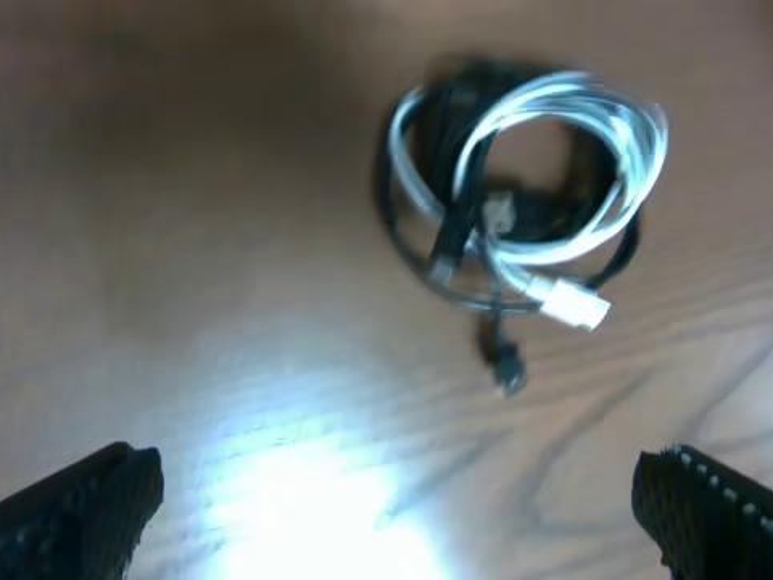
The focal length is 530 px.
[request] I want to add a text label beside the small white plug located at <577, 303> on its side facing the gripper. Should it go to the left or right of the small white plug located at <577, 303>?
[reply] left
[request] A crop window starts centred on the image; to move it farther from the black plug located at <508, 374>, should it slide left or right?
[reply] left
